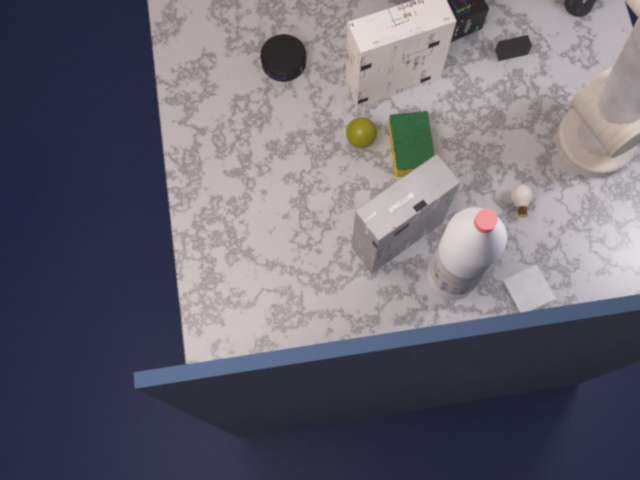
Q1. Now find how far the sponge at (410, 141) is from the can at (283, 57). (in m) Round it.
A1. 0.3 m.

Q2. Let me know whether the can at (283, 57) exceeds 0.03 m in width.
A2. Yes.

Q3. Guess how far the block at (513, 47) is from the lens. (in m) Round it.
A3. 1.5 m.

